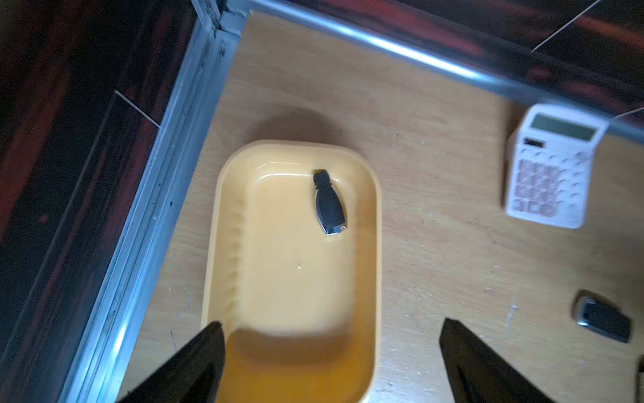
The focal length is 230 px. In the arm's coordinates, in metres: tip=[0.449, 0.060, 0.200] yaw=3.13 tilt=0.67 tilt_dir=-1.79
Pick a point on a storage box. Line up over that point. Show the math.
Storage box: at (296, 293)
Going straight down, the gripper lands at: (305, 277)
Error right in the picture: about -0.012 m
Error up in the picture: about -0.018 m
Picture right, in the arm's axes = (cos(yaw), sin(yaw)) = (cos(3.13), sin(3.13)) = (-1.000, 0.012)
Picture up, in the arm's axes = (-sin(yaw), cos(yaw)) = (-0.012, -1.000)
Move = error right * picture right + error up * picture up = -0.012 * (-1.000, 0.012) + (-0.018) * (-0.012, -1.000) = (0.012, 0.018) m
New position = tip + move = (0.449, 0.060) + (0.012, 0.018) = (0.461, 0.078) m
Length of the move = sqrt(0.012^2 + 0.018^2) = 0.022 m
Lined up already (within 0.02 m)? 0.022 >= 0.02, so no
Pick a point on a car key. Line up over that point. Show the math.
Car key: at (328, 203)
Going straight down, the gripper lands at: (305, 277)
Error right in the picture: about 0.025 m
Error up in the picture: about 0.083 m
Picture right, in the arm's axes = (cos(yaw), sin(yaw)) = (cos(3.13), sin(3.13)) = (-1.000, 0.012)
Picture up, in the arm's axes = (-sin(yaw), cos(yaw)) = (-0.012, -1.000)
Move = error right * picture right + error up * picture up = 0.025 * (-1.000, 0.012) + 0.083 * (-0.012, -1.000) = (-0.026, -0.083) m
New position = tip + move = (0.449, 0.060) + (-0.026, -0.083) = (0.423, -0.023) m
Length of the move = sqrt((-0.026)^2 + (-0.083)^2) = 0.087 m
Lined up already (within 0.02 m)? 0.087 >= 0.02, so no
